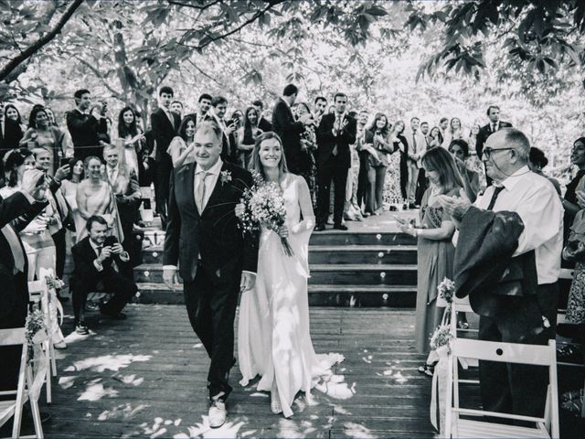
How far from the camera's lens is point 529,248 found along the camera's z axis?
10.5ft

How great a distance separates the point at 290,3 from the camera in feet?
15.0

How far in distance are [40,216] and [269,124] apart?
15.9 feet

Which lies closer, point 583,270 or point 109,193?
point 583,270

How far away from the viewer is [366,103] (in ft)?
79.3

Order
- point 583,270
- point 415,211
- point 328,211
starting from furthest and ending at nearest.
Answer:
1. point 415,211
2. point 328,211
3. point 583,270

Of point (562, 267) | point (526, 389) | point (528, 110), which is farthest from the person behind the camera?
point (528, 110)

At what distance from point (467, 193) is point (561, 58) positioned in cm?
170

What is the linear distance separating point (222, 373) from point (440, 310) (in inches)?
93.0

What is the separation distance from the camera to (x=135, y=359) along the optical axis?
557 cm

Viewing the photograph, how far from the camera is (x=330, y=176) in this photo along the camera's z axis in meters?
9.07

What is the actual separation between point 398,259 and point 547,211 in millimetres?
5248

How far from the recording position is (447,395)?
301 cm

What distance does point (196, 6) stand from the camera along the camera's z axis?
3.99 m

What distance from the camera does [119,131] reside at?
9.86m

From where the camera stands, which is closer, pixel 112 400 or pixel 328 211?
pixel 112 400

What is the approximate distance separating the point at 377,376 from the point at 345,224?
5.30m

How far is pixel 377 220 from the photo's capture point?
10.7m

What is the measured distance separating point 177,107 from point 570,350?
835cm

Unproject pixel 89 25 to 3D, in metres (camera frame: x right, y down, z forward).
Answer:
(-2.80, -2.67, 6.34)

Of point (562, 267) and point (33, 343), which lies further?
point (562, 267)

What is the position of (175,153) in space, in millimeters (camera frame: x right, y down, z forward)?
(-2182, -1241, 8641)

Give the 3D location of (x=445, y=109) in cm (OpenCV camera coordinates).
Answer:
(900, -647, 2711)
